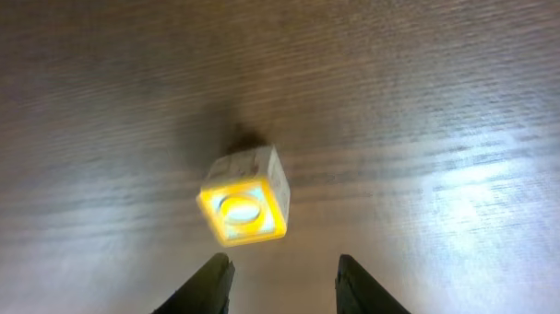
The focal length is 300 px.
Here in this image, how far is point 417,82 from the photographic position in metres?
0.125

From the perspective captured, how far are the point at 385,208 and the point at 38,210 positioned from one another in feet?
0.647

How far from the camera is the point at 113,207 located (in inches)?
6.64

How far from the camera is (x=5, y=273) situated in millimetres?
203

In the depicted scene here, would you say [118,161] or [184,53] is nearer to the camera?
[184,53]

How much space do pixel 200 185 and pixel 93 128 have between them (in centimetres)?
5.9

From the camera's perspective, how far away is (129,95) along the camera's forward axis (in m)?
0.137

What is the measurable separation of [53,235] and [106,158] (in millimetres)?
75

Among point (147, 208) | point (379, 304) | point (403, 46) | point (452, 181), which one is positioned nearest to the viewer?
point (379, 304)

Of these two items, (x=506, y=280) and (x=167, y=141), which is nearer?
(x=167, y=141)

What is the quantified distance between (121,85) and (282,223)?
9.5cm

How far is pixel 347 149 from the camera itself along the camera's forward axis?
0.465 ft

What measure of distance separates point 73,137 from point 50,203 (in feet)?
0.169

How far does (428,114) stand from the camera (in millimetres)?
131

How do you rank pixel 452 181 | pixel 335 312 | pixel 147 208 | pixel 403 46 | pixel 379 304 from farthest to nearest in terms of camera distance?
pixel 335 312 → pixel 147 208 → pixel 452 181 → pixel 403 46 → pixel 379 304

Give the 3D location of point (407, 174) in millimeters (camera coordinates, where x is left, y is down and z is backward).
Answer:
(-62, 9, -145)

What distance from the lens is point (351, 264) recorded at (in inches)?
3.25

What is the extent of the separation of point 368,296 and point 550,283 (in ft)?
0.586

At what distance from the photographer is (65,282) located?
203 mm

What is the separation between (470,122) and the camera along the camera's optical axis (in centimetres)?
13.1

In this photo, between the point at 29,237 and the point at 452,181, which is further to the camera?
the point at 29,237

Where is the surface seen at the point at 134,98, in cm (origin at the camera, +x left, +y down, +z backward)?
(6.7, -2.7, -13.7)

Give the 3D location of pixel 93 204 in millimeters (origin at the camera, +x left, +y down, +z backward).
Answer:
(106, 27, -169)
